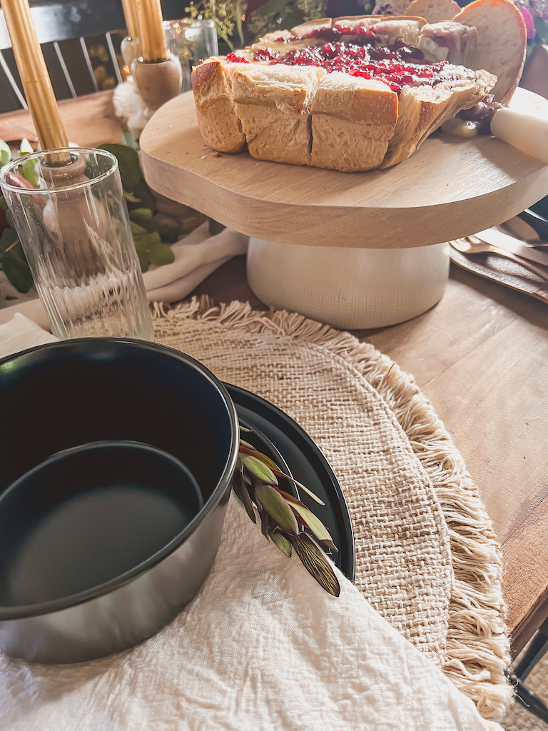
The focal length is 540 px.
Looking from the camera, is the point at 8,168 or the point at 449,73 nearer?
the point at 8,168

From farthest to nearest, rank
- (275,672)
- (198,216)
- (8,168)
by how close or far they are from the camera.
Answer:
(198,216), (8,168), (275,672)

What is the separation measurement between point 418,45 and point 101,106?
587 mm

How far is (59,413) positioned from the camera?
0.35 meters

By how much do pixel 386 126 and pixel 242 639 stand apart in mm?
400

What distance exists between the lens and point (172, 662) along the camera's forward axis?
0.25 meters

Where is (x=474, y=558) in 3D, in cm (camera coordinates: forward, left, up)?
(34, -13, -12)

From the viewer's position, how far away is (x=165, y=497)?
1.07ft

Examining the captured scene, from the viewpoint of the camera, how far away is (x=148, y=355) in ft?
1.07

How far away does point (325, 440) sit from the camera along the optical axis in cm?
41

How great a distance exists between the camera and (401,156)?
1.61 feet

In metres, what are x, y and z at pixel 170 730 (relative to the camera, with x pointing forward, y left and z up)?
(0.23, 0.04, -0.15)

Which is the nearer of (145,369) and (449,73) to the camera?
(145,369)

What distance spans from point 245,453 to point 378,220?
0.23 metres

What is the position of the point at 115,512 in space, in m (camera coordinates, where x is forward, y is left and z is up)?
(0.32, 0.09, -0.09)

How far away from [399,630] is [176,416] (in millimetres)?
176

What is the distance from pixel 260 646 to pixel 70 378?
19 cm

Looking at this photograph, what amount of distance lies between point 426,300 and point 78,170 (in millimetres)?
349

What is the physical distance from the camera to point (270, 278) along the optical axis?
0.57m

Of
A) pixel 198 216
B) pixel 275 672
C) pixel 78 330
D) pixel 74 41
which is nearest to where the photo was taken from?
pixel 275 672

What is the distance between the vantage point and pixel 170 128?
57 centimetres

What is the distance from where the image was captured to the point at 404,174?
48 cm
